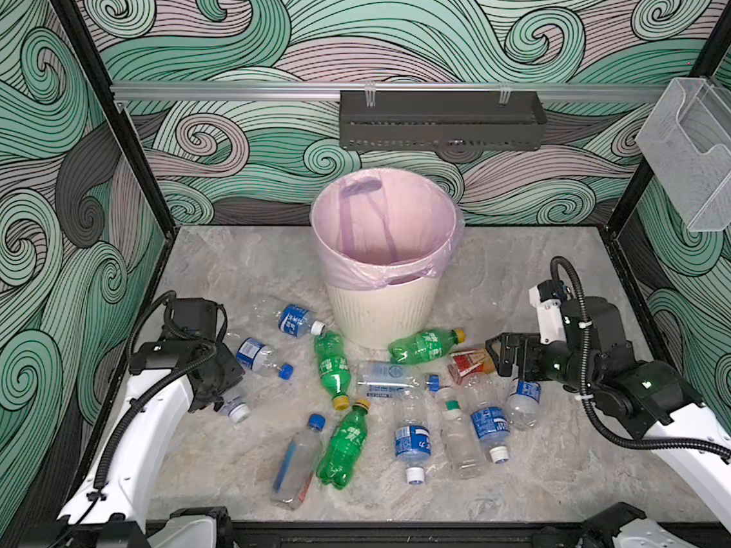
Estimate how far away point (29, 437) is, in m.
0.777
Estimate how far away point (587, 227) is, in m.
1.249
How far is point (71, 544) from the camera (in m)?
0.420
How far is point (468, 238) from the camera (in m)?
1.223
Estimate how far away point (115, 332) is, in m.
1.031
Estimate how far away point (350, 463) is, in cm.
82.2
